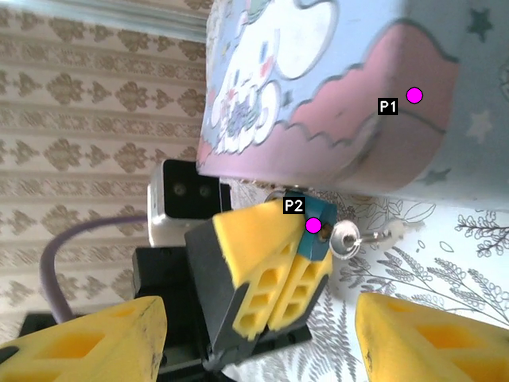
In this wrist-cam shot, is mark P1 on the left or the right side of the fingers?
right

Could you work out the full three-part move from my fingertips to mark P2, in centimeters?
right 2.1 cm, up 0.8 cm, forward 3.5 cm

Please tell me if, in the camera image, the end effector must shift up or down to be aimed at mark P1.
up

